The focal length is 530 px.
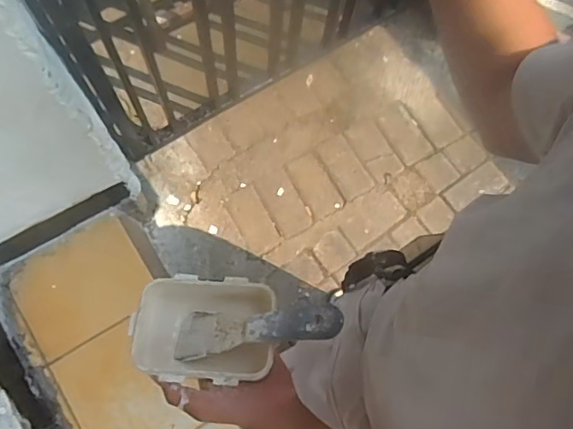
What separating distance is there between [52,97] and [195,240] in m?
0.777

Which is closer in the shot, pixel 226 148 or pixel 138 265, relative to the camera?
pixel 138 265

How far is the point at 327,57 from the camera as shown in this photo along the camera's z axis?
5.489ft

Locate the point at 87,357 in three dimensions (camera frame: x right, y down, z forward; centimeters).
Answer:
(-45.5, 32.7, 121.1)

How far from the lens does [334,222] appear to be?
1.537 meters

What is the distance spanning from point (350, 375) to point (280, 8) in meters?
1.425

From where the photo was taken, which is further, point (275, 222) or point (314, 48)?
point (314, 48)

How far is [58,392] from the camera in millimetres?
1169

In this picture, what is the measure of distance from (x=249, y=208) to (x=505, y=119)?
112.9 cm

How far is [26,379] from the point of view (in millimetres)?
1169

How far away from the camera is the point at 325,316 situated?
48.2 cm

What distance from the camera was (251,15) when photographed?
1765mm

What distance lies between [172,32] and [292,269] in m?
0.826

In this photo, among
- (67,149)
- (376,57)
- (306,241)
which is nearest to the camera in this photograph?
(67,149)

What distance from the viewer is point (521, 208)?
0.311 metres

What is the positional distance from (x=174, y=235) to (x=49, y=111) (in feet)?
2.408

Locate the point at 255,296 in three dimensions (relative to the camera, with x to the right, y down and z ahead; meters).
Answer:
(-0.032, 0.085, 0.549)

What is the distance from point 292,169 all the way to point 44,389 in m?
0.866

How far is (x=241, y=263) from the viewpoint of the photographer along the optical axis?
1522mm

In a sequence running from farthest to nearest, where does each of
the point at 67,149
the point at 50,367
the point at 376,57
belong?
1. the point at 376,57
2. the point at 50,367
3. the point at 67,149

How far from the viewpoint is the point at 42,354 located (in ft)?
3.914

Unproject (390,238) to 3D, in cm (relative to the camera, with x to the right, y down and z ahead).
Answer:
(29.9, 6.8, 152.5)
